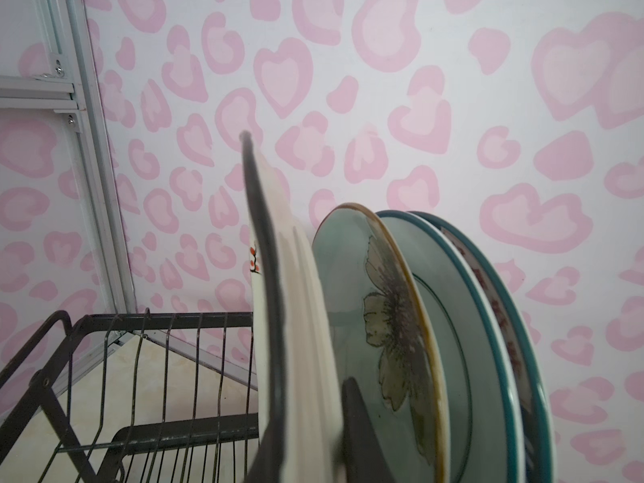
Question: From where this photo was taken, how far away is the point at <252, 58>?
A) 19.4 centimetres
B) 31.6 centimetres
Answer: B

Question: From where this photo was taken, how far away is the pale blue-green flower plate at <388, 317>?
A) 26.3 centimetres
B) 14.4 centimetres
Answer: B

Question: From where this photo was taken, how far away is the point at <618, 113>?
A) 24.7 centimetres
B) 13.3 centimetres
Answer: A

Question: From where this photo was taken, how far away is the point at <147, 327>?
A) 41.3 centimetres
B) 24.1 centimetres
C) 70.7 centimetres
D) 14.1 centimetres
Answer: B

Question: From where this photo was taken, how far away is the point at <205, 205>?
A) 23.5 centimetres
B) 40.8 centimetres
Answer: B

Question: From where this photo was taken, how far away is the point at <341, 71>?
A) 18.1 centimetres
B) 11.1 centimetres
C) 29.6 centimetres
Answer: C

